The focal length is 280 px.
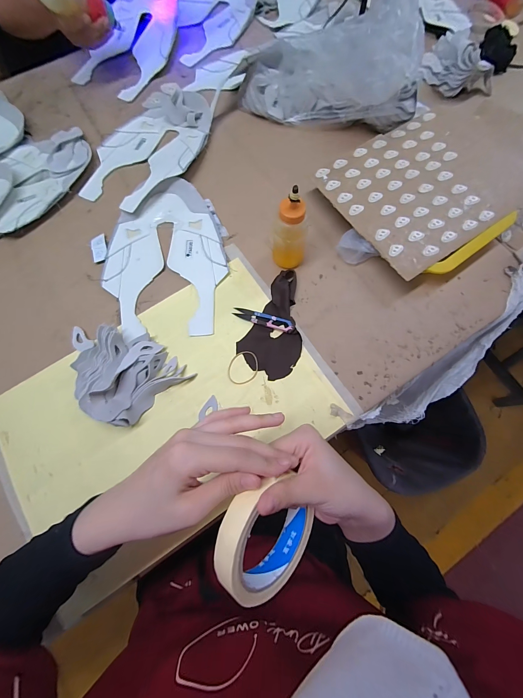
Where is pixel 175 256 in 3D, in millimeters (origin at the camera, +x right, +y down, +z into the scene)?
(-142, -154, 463)

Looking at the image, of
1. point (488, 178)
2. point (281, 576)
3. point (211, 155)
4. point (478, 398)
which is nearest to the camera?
point (281, 576)

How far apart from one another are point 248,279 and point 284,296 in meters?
0.068

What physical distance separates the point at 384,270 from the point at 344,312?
0.331 ft

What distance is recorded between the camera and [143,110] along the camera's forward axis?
21.89 inches

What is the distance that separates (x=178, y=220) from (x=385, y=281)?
1.185ft

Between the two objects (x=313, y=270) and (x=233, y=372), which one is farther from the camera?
(x=313, y=270)

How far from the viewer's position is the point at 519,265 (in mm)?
436

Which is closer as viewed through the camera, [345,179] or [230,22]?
[345,179]

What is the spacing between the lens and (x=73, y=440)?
1.270 feet

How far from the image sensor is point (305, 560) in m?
0.433

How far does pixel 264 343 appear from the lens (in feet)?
1.387

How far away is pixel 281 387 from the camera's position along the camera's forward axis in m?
0.408

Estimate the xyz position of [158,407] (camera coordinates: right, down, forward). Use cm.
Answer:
(-14.8, 8.4, 40.1)

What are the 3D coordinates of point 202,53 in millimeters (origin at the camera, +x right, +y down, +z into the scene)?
(-126, -635, 597)

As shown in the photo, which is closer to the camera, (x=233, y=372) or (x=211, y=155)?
(x=233, y=372)

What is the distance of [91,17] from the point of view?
1.564ft

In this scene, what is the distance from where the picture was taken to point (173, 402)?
40.5 cm

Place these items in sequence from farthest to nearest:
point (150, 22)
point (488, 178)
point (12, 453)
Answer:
1. point (150, 22)
2. point (488, 178)
3. point (12, 453)

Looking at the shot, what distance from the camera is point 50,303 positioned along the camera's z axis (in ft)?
1.466

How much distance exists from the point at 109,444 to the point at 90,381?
0.295 ft

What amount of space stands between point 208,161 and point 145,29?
36.8 cm

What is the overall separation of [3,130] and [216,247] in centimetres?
47.9
